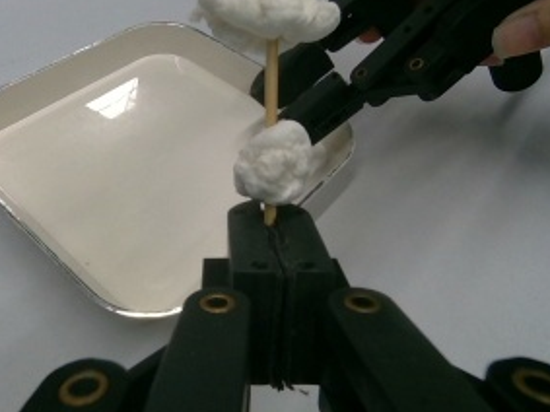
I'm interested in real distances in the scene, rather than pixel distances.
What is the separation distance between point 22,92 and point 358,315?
0.678 feet

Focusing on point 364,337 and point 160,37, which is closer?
point 364,337

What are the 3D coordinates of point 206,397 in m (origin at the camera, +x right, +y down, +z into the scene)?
(-0.008, 0.024, 0.051)

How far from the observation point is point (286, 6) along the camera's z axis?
0.314 feet

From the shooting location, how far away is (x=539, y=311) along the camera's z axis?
0.191 m

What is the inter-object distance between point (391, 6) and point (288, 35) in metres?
0.136

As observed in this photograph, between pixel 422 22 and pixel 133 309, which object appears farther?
pixel 422 22

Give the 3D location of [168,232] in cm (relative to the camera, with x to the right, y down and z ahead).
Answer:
(-4.7, 1.2, 18.0)

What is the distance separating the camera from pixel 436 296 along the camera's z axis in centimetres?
18.6

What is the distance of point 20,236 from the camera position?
0.547ft

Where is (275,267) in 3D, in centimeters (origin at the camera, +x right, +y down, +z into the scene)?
(0.0, 1.2, 8.2)

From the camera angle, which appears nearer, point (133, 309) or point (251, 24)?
point (251, 24)

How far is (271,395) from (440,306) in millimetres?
82

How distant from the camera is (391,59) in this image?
0.186 m

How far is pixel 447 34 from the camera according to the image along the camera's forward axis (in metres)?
0.179

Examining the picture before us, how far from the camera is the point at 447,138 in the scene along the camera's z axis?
253 millimetres

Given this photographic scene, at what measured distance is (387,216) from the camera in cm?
20.9

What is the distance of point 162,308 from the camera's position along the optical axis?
0.159m

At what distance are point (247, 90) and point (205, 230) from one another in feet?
0.325

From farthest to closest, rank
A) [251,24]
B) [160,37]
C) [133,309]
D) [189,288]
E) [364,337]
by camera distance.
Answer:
[160,37]
[189,288]
[133,309]
[251,24]
[364,337]

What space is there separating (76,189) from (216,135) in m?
0.077

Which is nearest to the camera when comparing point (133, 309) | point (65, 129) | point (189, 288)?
point (133, 309)

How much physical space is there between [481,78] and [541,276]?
0.498ft
